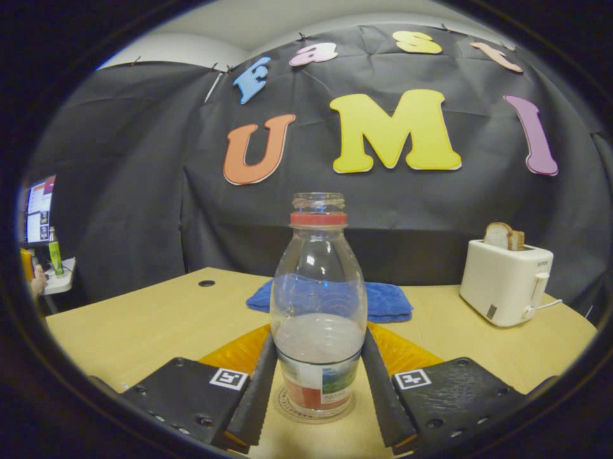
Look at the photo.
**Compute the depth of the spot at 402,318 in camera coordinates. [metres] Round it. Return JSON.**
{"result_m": 0.33}

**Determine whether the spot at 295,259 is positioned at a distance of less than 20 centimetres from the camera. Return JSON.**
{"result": true}

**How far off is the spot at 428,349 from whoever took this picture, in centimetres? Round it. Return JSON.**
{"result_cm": 23}

